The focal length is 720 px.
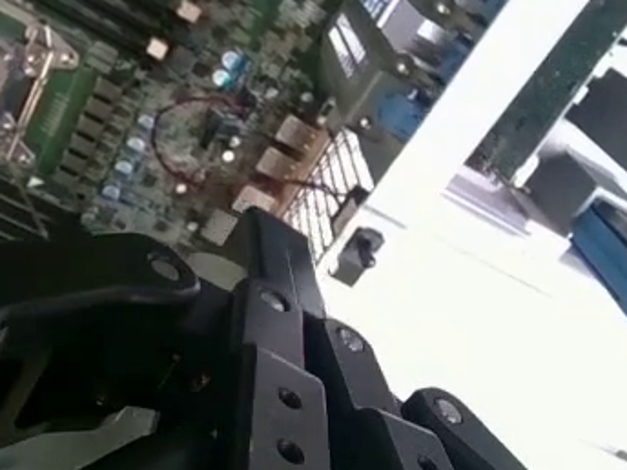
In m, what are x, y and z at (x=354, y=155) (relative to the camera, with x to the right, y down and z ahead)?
(0.015, -0.030, 0.282)

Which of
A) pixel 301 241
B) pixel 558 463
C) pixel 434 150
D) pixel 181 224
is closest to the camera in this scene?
pixel 301 241

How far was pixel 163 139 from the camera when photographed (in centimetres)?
34.5

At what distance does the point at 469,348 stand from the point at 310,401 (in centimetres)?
37.5

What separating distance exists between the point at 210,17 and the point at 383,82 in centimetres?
12.3

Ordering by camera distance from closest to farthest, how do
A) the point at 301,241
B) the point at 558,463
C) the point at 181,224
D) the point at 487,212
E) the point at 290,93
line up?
the point at 301,241
the point at 487,212
the point at 290,93
the point at 181,224
the point at 558,463

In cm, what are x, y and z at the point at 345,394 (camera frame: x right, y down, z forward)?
(0.5, 2.3, 10.6)

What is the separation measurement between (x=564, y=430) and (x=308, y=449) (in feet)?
1.496

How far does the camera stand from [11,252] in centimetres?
9.1

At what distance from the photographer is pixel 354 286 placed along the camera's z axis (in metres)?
0.219

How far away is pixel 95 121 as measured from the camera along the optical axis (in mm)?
331

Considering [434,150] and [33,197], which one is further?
[33,197]

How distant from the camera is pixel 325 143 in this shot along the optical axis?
319 mm

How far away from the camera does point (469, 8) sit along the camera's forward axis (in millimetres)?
219

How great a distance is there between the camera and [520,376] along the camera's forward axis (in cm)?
46.6

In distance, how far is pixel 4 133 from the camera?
33.4cm

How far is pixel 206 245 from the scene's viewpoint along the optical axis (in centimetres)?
37.4

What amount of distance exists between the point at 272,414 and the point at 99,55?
277 mm

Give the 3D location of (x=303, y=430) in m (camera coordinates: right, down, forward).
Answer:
(-0.001, 0.023, 0.086)

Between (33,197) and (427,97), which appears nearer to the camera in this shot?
(427,97)

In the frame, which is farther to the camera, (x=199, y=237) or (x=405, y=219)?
(x=199, y=237)

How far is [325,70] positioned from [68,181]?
0.135 m

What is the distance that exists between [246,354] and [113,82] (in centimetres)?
25.9
